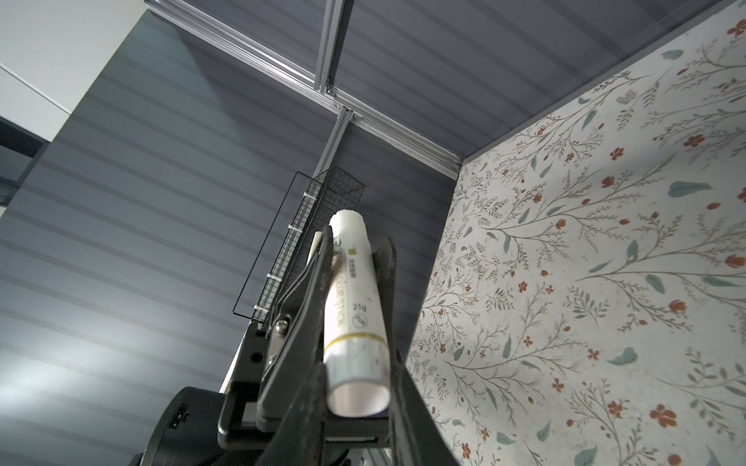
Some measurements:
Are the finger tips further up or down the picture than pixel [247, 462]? Up
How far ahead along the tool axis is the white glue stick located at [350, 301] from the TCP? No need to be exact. ~0.02 metres
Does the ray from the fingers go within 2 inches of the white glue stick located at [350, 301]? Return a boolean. True
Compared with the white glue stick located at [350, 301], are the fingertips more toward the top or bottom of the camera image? Bottom
